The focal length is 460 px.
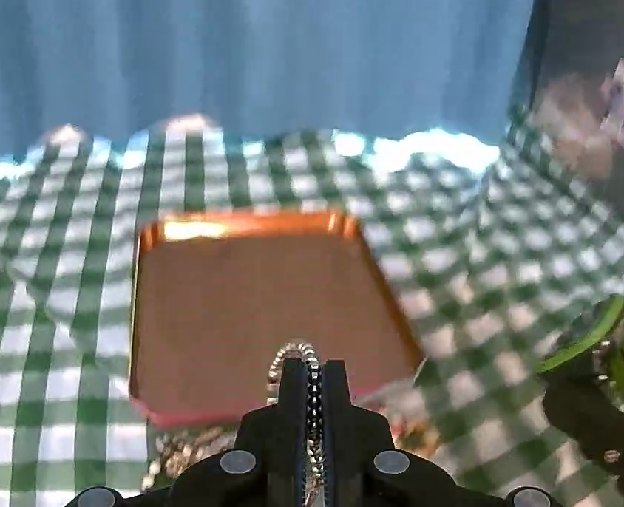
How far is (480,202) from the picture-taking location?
0.594 meters

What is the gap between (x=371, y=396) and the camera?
357 mm

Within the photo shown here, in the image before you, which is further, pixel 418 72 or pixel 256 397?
pixel 418 72

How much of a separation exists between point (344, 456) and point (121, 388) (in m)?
0.317

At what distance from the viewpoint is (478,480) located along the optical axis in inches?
12.14

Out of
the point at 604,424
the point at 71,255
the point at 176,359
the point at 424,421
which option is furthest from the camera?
the point at 71,255

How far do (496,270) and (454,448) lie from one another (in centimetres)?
23.8

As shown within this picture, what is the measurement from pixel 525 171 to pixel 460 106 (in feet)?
0.520

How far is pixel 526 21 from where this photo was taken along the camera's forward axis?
1.853 ft

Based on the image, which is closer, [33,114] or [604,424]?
[604,424]

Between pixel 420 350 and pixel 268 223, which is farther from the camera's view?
pixel 268 223

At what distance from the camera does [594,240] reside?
0.562 m

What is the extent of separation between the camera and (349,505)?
6.9cm

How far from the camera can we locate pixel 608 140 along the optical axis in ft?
1.839

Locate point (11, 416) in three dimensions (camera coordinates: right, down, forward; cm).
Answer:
(-25.2, 13.7, 30.4)

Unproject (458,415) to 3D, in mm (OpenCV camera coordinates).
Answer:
(123, 136, 351)

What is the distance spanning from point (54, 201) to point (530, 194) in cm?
69.2

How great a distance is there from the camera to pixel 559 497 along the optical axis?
0.940ft

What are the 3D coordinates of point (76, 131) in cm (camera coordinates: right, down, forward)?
(-37.6, -19.4, 64.0)

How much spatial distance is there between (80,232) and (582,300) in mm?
595

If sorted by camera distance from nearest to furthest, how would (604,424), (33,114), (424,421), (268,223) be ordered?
(604,424) → (424,421) → (268,223) → (33,114)

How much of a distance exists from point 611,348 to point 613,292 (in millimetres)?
431

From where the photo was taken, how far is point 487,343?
414 millimetres
